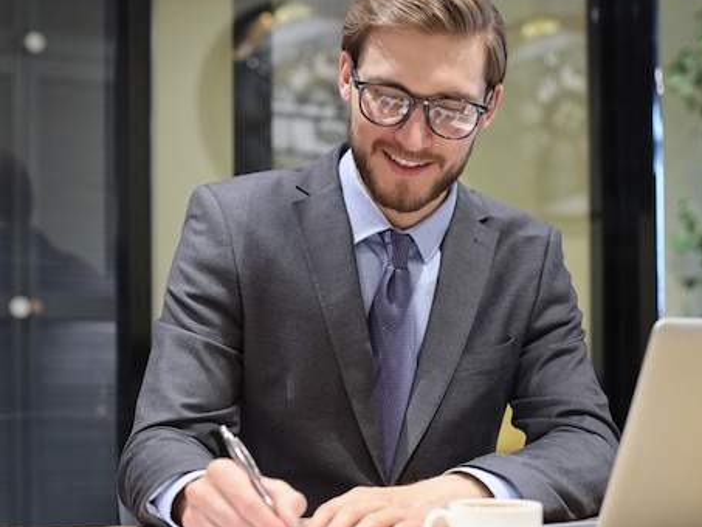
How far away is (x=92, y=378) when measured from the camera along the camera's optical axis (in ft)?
11.7

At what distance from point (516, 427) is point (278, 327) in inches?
17.1

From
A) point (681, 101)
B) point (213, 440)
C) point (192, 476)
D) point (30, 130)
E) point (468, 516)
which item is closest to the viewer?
point (468, 516)

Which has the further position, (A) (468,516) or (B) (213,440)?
(B) (213,440)

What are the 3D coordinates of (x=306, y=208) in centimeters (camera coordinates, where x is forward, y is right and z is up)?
(201, -7, 9)

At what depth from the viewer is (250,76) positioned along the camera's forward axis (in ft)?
12.2

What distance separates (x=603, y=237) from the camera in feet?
13.9

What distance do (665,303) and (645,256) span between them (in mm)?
199

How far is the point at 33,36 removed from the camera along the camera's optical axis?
352cm

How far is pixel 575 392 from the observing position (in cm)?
192

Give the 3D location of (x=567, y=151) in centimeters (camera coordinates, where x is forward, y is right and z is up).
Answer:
(425, 76, 39)

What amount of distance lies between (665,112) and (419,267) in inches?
101

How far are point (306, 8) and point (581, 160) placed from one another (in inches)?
45.0

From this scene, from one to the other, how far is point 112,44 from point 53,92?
227 millimetres

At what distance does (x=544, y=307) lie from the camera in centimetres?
206

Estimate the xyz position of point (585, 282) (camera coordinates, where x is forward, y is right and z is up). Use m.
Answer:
(4.23, 0.81, -0.07)

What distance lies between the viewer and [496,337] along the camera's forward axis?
6.56 ft

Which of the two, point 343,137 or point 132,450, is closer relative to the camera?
point 132,450

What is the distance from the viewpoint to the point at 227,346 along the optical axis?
1.90 m

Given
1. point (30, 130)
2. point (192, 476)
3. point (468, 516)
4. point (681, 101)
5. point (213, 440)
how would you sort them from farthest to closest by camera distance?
point (681, 101) > point (30, 130) > point (213, 440) > point (192, 476) > point (468, 516)

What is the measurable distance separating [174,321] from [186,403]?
19 centimetres

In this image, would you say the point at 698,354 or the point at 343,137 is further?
the point at 343,137

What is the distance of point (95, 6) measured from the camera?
3603mm
